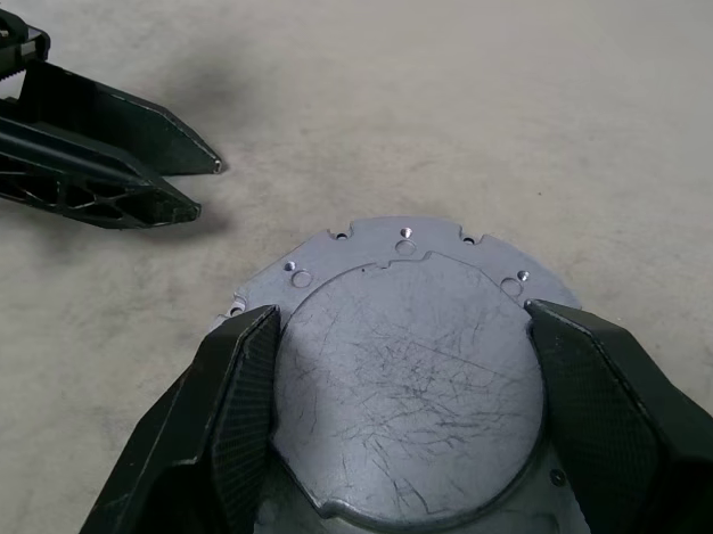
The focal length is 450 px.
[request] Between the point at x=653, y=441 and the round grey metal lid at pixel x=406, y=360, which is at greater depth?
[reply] round grey metal lid at pixel x=406, y=360
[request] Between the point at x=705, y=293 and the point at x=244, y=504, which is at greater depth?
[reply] point at x=705, y=293
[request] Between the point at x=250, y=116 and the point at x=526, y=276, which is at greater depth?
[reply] point at x=250, y=116
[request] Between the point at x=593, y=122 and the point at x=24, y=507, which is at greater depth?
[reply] point at x=593, y=122
